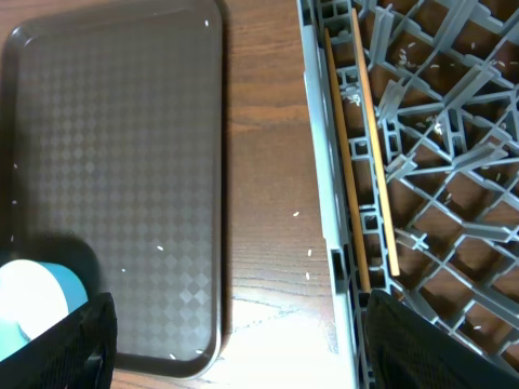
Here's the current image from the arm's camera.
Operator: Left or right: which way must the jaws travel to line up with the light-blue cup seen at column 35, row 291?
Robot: left
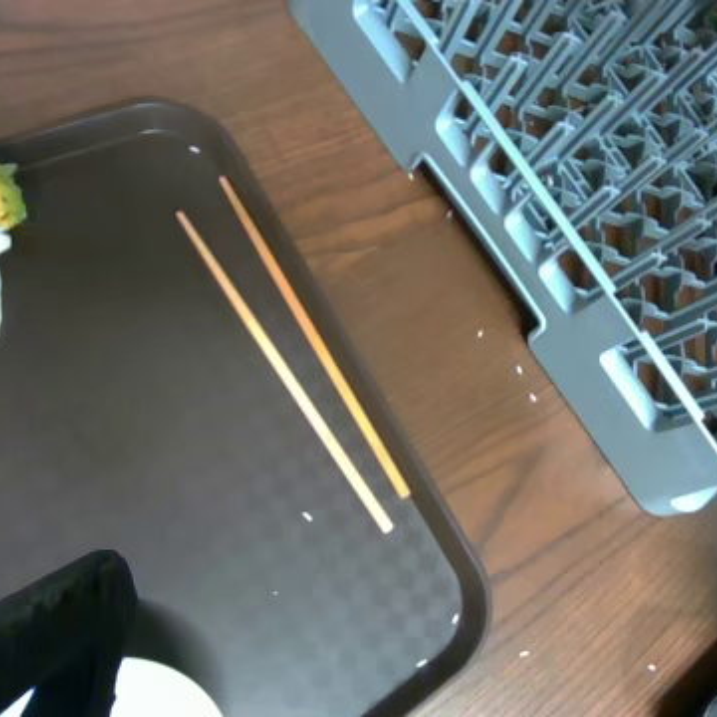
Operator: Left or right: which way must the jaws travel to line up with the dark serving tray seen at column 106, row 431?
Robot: left
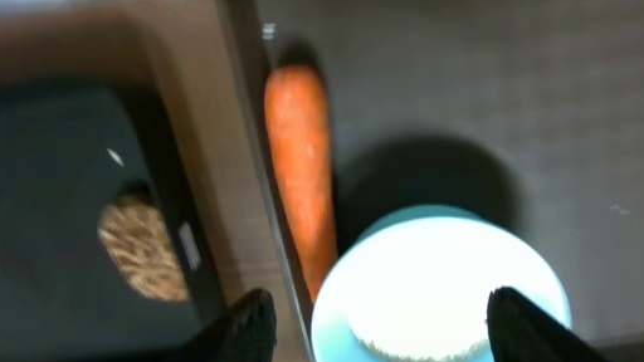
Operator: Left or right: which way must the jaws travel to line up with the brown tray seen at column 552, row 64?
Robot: right
